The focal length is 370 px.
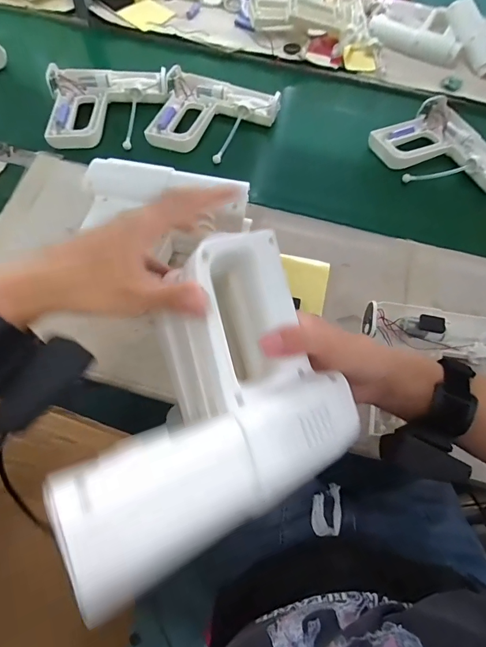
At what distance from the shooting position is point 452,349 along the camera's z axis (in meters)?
0.502

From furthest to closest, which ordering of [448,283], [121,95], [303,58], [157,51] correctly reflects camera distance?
[157,51]
[303,58]
[121,95]
[448,283]

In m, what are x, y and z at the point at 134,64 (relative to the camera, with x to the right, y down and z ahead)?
(-0.267, -0.641, 0.922)

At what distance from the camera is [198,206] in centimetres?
29.4

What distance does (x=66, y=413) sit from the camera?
0.373m

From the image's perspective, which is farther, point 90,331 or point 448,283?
point 448,283

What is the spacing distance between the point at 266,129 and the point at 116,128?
282 millimetres

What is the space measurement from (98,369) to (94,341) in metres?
0.038

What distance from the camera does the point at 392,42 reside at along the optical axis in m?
0.858

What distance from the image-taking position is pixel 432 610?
1.248 ft

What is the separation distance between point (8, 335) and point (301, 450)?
196 mm

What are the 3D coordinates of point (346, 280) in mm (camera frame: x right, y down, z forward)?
(156, -65, 564)

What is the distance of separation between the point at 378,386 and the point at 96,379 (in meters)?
0.351

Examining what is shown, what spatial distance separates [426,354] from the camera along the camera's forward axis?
20.11 inches

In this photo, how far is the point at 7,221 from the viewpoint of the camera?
57.2 cm

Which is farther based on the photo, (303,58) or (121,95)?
(303,58)

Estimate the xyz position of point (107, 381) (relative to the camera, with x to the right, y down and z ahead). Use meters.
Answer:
(-0.178, 0.076, 0.492)

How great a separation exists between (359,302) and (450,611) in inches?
14.69

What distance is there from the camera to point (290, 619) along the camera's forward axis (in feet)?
1.248

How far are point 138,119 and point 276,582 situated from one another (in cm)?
85.6

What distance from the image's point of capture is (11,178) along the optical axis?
0.612 m

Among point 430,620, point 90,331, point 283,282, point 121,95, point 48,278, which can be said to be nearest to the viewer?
point 48,278

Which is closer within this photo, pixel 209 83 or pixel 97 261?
pixel 97 261
